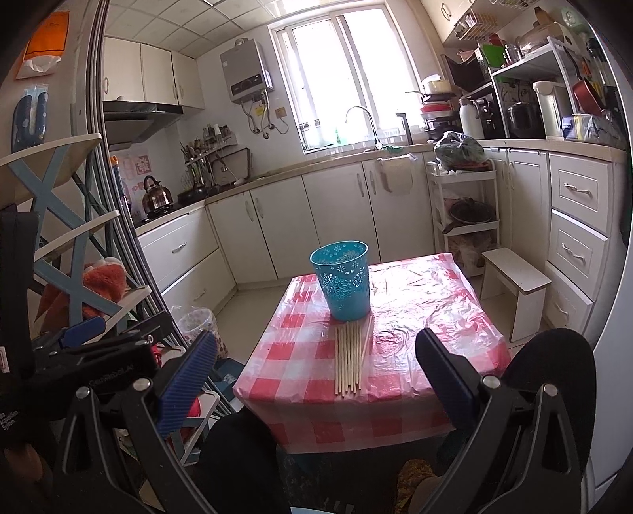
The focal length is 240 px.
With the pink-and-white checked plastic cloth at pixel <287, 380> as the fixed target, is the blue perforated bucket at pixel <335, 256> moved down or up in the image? down
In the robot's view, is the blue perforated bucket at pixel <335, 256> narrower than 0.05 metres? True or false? false
